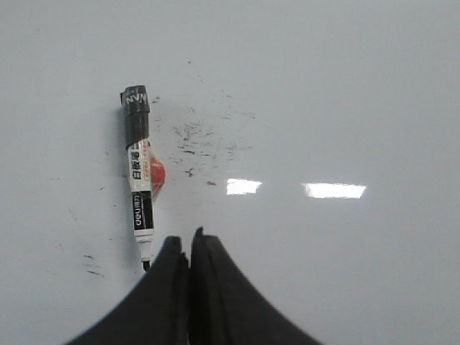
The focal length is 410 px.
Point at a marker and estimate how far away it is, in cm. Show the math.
Position in the image: (135, 101)
Edge pixels: (129, 179), (151, 177)
Size in the image = sqrt((151 - 129)^2 + (179 - 177)^2) = 22 px
True size ≈ 1.6 cm
Distance from the camera = focal length * true size / size in the image = 410 * 1.6 / 22 = 29.8 cm
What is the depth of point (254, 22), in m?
0.337
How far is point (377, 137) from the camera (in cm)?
32.5
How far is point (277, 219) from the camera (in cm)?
31.9
